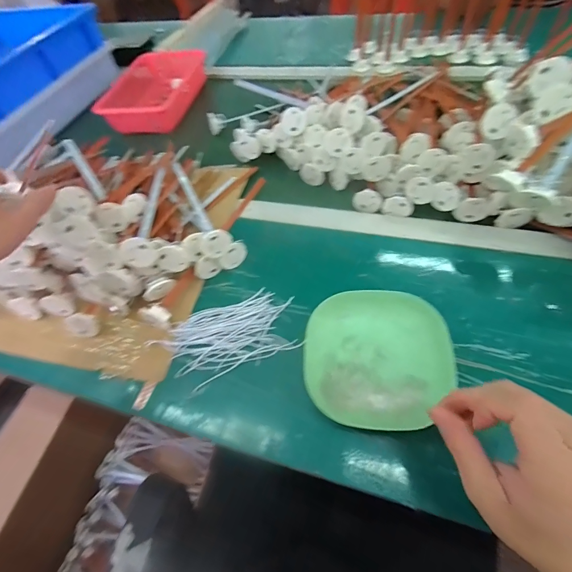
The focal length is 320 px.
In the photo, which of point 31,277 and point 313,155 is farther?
point 313,155

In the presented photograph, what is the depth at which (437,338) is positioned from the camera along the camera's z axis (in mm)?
328

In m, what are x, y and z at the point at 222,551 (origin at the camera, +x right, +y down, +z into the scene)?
(-0.111, 0.465, 0.567)

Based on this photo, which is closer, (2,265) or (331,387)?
(331,387)

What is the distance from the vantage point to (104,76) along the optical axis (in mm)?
801

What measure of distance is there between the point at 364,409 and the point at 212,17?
109.7cm

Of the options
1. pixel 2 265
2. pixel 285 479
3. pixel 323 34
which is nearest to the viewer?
pixel 2 265

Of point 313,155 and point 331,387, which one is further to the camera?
point 313,155

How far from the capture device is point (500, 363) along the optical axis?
1.088 ft

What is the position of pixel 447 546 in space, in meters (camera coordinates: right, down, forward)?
(0.227, 0.367, 0.456)

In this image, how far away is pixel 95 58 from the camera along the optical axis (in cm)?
76.9

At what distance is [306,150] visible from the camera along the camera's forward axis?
515 mm

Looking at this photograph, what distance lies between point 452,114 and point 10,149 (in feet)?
2.643

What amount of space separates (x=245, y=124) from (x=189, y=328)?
16.40 inches

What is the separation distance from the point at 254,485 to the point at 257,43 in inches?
41.53

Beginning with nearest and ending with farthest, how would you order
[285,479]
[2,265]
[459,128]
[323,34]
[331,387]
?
1. [331,387]
2. [2,265]
3. [459,128]
4. [285,479]
5. [323,34]

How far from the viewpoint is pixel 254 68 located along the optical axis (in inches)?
31.19

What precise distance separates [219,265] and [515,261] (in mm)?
371

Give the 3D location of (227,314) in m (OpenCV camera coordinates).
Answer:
(-0.072, 0.035, 0.400)

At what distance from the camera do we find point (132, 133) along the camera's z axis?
0.666 m

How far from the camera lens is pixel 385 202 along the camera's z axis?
45.9 centimetres

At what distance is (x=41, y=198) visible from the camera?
323 mm

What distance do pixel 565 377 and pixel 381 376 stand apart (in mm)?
177
